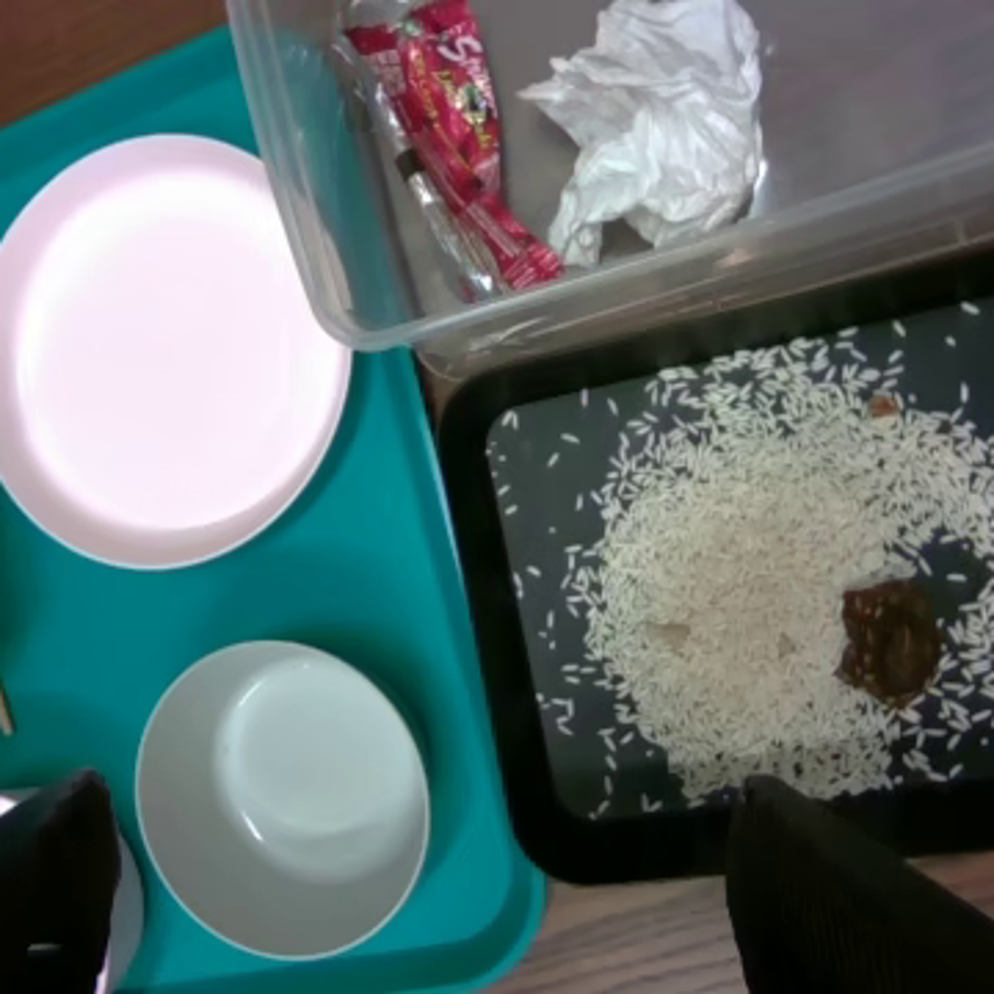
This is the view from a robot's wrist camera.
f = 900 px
to get to the red wrapper seen at (x=429, y=53), which way does the gripper go and how far on each axis
0.2 centimetres right, 8.2 centimetres up and 31.7 centimetres forward, gripper frame.

For the fingertips to meet the tissue seen at (x=650, y=98), what sideways, vertical and forward/back shift is required?
I'd say 7.6 centimetres right, 6.7 centimetres up and 25.5 centimetres forward.

How far would my fingertips travel in a straight line to get to the teal tray seen at (x=343, y=581)?
28.7 centimetres, roughly.

